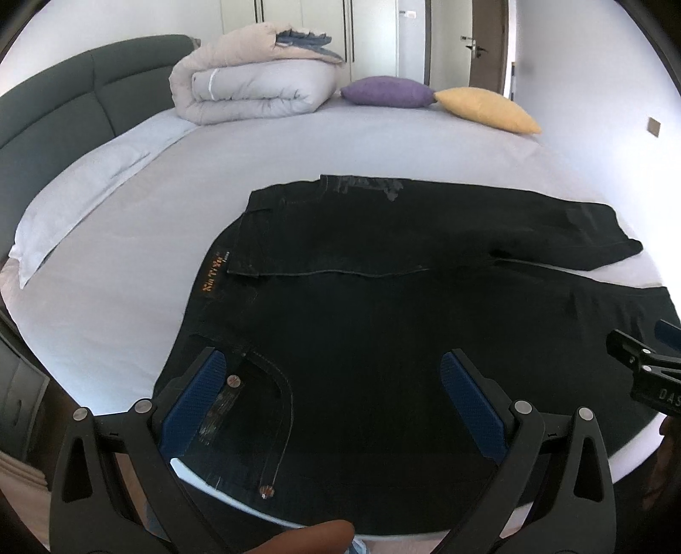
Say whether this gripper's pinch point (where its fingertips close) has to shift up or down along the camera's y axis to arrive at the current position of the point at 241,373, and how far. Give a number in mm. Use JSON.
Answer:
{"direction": "down", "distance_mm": 42}

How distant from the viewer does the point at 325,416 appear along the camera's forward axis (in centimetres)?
17.6

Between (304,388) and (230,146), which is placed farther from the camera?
(230,146)

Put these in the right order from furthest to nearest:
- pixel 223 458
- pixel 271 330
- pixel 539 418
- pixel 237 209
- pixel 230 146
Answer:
1. pixel 230 146
2. pixel 237 209
3. pixel 271 330
4. pixel 223 458
5. pixel 539 418

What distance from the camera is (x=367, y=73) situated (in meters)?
1.837

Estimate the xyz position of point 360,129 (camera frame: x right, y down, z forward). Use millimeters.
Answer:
(65, -407, 612)

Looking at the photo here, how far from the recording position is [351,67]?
70.67 inches

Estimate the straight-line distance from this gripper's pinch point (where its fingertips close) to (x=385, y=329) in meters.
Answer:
0.103

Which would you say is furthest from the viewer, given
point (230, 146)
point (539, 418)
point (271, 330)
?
point (230, 146)

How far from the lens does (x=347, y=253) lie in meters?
0.287

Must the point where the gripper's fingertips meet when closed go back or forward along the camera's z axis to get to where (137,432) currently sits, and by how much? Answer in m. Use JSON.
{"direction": "back", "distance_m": 0.081}

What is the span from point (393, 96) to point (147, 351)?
106.1 centimetres

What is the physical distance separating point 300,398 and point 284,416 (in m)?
0.019

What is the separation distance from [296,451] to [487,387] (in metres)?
0.144

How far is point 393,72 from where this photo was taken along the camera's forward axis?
1.806 meters

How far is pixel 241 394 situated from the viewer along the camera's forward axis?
18.9cm

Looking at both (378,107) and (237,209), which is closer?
(237,209)

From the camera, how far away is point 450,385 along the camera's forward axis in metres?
0.098

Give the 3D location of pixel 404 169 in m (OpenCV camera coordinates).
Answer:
(0.128, -0.214, 0.452)

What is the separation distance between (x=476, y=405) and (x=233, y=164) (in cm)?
61.7

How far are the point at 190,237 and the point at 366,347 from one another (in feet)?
1.050

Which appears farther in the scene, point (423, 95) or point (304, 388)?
point (423, 95)

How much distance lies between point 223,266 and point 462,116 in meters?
0.941

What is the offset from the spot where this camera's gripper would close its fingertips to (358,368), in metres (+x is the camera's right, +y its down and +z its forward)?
(0.018, 0.035, 0.071)

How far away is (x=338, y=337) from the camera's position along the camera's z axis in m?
0.222

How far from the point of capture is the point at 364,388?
0.189 metres

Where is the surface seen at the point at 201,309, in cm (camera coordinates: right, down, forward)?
(-14.5, 2.9, 25.3)
